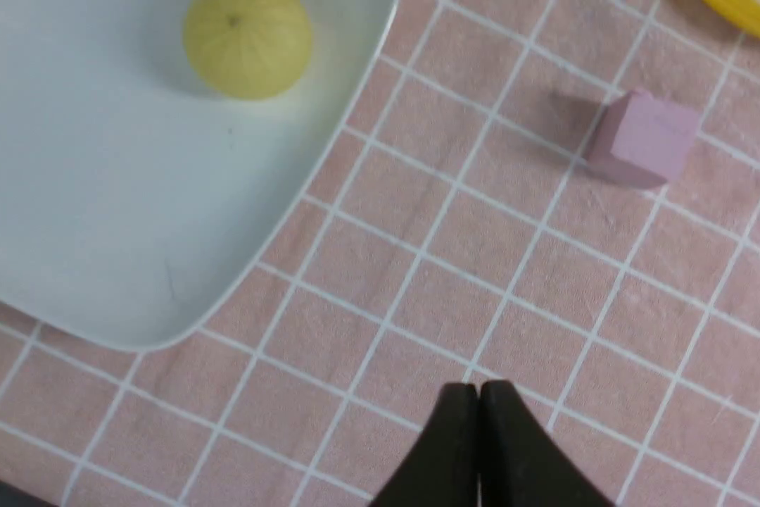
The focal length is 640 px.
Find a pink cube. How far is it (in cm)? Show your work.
Pixel: (649, 125)
Edges: (626, 185), (659, 99)
Span in the image = √((659 - 626)² + (185 - 99)²) = 92 px
Physical span ≈ 4.5 cm
Depth = focal length × physical span / span in the image = 640 × 4.5 / 92 = 31.3 cm
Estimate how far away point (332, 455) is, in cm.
31.8
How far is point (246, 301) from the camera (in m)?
0.32
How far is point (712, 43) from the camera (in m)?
0.34
